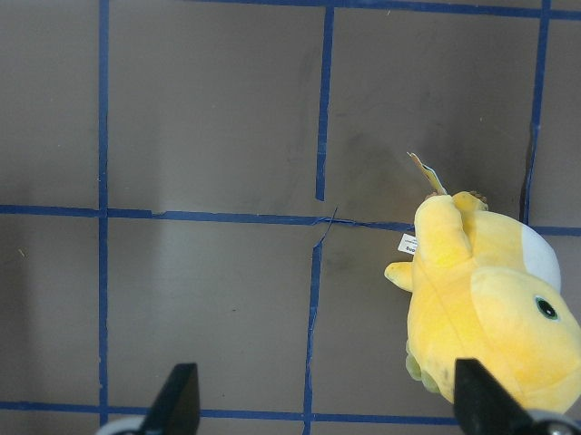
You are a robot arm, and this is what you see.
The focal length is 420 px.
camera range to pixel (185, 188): 47 centimetres.
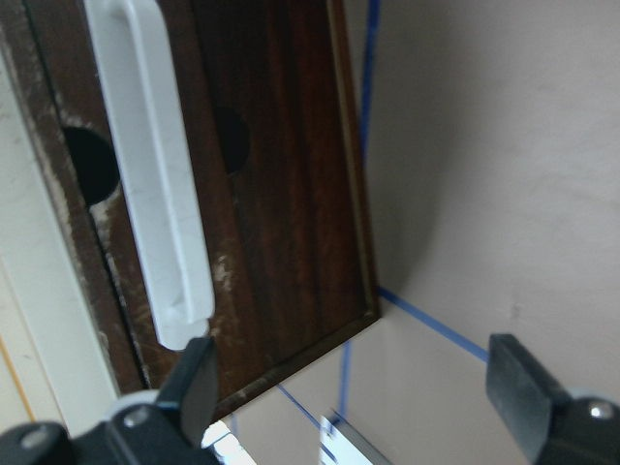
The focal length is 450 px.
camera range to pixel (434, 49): 27 centimetres.
